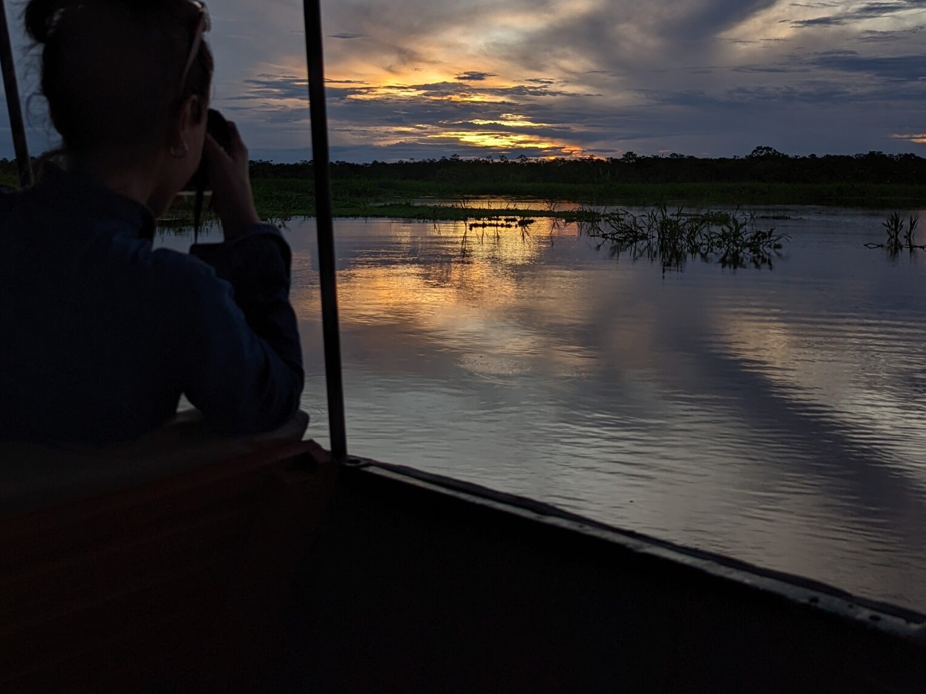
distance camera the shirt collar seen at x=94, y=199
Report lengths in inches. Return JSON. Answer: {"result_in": 48.8}
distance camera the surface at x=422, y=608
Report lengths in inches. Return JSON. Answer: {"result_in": 62.3}
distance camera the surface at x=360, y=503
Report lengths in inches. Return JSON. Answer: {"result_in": 67.0}
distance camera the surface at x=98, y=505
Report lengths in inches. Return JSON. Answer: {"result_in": 48.2}
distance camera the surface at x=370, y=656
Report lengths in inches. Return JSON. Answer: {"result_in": 62.5}
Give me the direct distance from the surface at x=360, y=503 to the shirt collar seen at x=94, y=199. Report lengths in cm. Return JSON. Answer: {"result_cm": 71.9}
